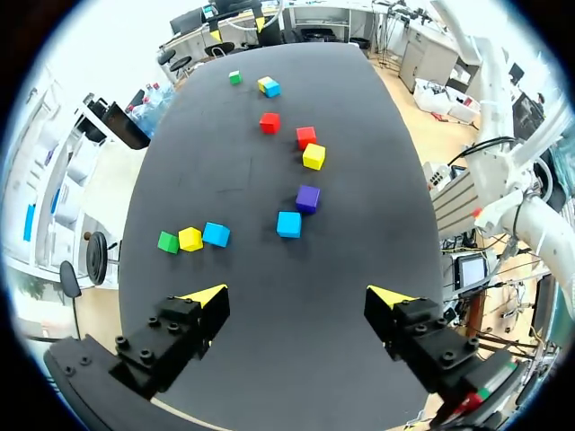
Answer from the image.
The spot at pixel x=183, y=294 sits 0.272 metres from the camera.
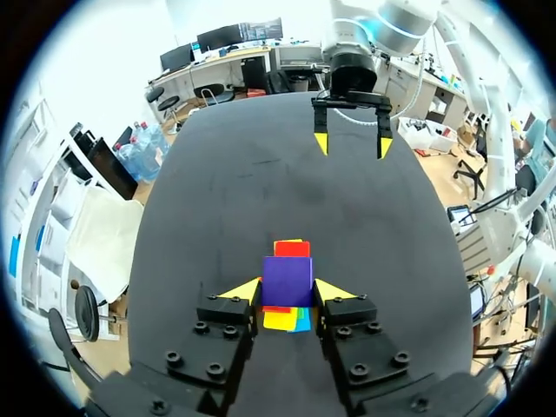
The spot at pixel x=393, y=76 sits 1.263 metres from the camera.
